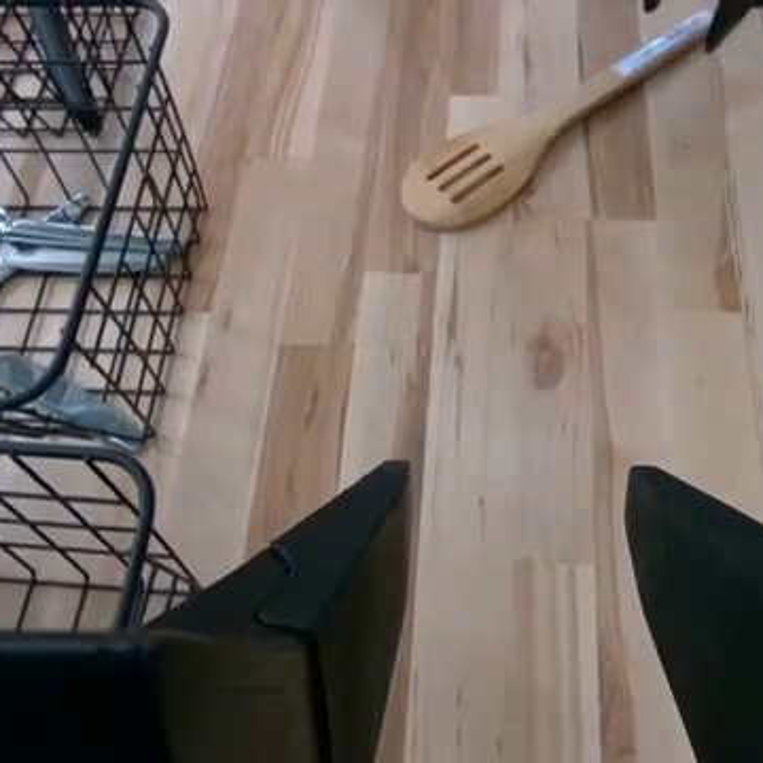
[request] Suppose the wooden handle located at (602, 87) stays put and the wooden spatula located at (469, 176) is blown toward it. Would the wooden spatula located at (469, 176) drift to the right in the photo?
[reply] yes
[request] With col = int(2 * x / width), which index would the wooden handle located at (602, 87) get, column 0 or column 1?
[reply] column 1
